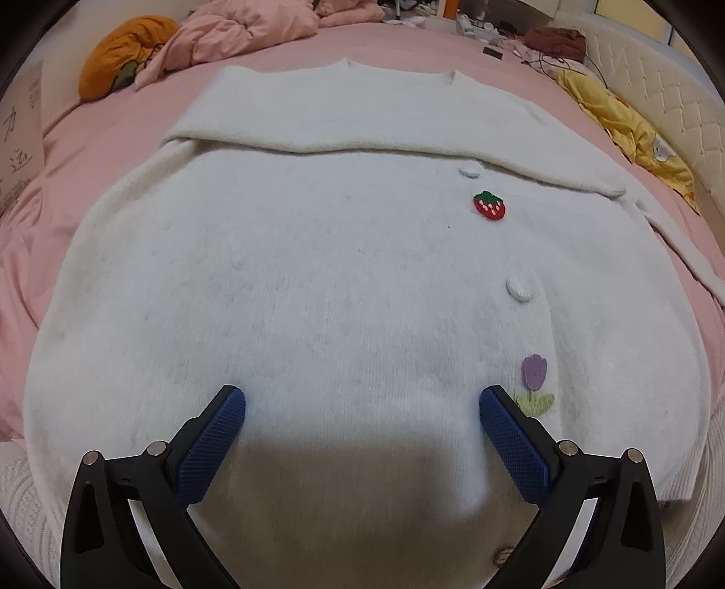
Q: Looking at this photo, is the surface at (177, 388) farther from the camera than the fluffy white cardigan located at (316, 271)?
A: No.
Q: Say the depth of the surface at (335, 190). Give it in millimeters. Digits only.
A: 138
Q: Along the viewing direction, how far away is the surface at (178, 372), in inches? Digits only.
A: 3.5
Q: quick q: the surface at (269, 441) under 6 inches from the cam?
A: Yes.
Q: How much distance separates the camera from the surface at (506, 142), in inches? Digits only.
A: 7.8
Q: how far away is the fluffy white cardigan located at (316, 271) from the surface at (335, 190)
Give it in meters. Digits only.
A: 0.053
